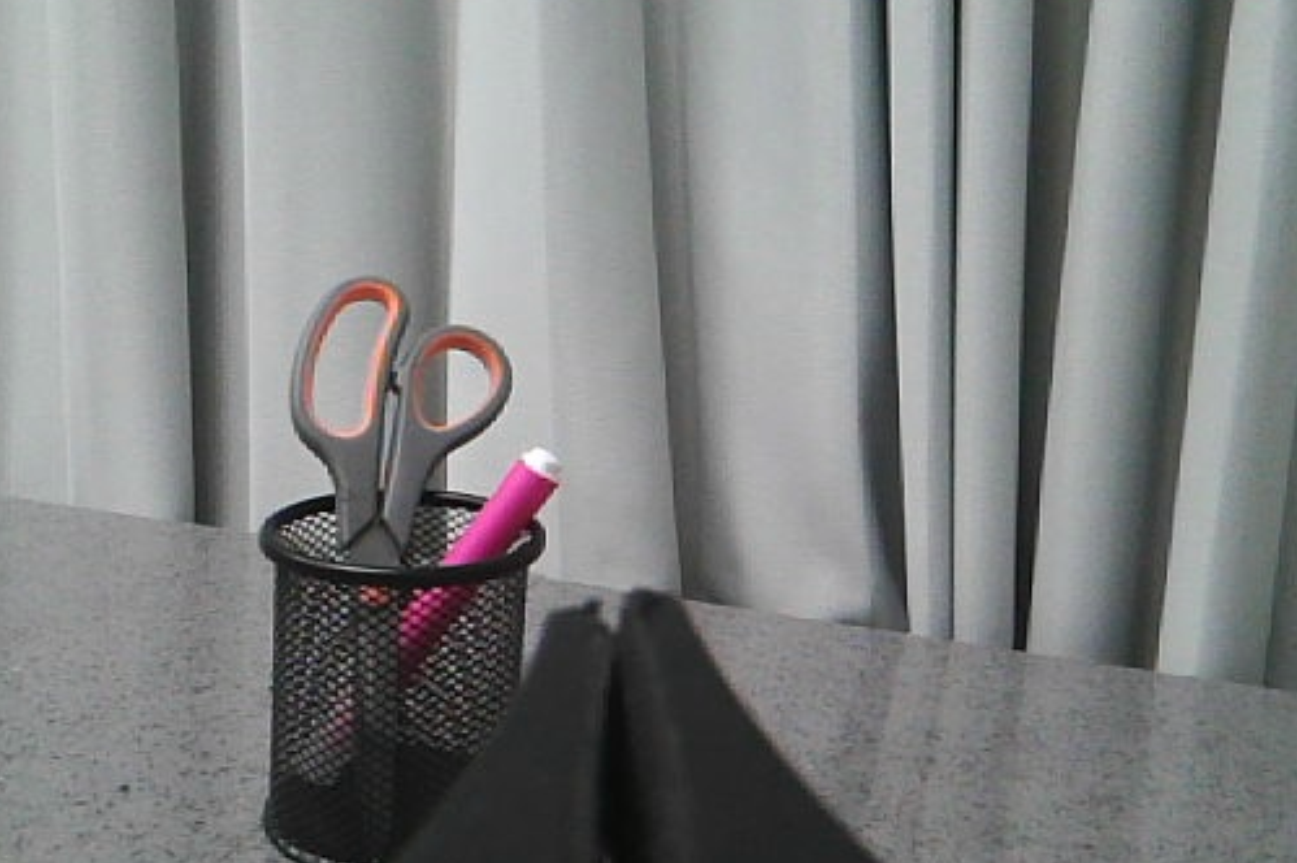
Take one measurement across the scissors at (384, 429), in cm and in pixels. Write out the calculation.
Physical size ≈ 5.9 cm
Edges: (292, 381), (441, 459)
Apparent size = sqrt((441 - 292)^2 + (459 - 381)^2) = 168 px
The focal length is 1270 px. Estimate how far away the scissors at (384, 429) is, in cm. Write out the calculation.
Depth = focal length * physical size / apparent size = 1270 * 5.9 / 168 = 44.6 cm
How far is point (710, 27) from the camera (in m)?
0.65
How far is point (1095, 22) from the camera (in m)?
0.58
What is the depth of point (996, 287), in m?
0.60
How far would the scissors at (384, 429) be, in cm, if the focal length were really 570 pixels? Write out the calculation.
Depth = focal length * physical size / apparent size = 570 * 5.9 / 168 = 20.0 cm
